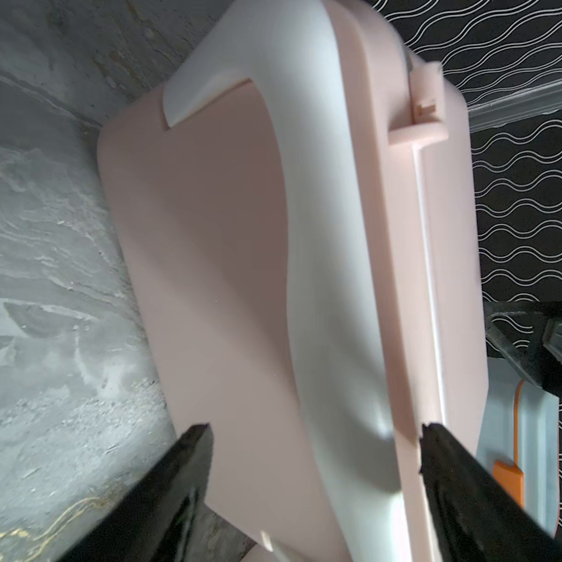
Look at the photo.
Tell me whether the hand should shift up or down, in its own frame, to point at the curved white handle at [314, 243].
up
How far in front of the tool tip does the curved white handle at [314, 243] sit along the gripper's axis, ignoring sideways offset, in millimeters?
17
